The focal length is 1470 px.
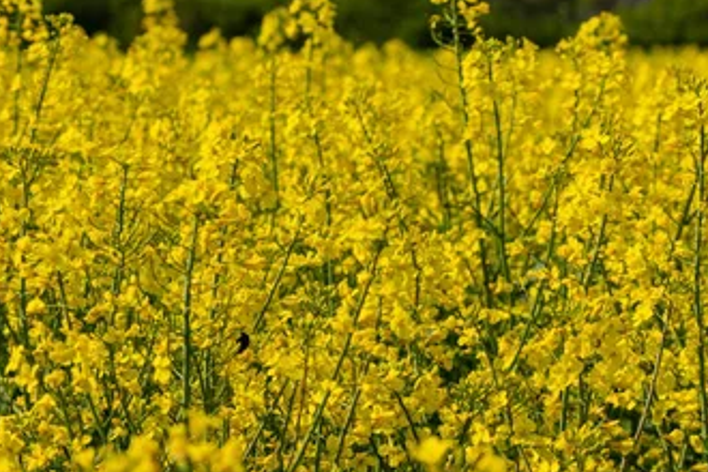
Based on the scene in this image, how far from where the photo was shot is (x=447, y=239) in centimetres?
555

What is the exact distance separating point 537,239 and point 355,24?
2851cm

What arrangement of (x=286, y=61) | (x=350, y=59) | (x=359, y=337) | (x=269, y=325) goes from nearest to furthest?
1. (x=359, y=337)
2. (x=269, y=325)
3. (x=286, y=61)
4. (x=350, y=59)

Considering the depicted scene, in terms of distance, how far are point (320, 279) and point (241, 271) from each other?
1.57 meters

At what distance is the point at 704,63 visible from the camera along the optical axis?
12.1 meters

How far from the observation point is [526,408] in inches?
145

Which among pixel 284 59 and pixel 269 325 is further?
pixel 284 59

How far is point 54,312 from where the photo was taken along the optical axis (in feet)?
14.2

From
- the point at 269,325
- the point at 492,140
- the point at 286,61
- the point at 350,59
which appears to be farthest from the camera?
the point at 350,59

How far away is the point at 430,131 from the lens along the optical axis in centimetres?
740

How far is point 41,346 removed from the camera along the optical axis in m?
3.45

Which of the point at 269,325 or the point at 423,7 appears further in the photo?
the point at 423,7

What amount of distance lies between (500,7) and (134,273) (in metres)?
30.6

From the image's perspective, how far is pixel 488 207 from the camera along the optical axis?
5.91 m

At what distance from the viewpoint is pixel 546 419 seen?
381 centimetres

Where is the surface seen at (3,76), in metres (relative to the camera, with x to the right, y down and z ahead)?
(-1.78, -0.81, 7.35)

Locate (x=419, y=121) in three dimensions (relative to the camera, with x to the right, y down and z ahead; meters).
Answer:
(0.32, -0.57, 7.34)

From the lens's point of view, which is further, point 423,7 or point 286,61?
point 423,7

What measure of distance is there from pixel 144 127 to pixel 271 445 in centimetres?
331

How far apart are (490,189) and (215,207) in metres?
2.62

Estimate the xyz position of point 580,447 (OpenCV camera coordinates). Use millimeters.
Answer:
(516, 483, 3395)

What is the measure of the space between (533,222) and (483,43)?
70 centimetres

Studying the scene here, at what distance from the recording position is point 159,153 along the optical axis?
4553 millimetres
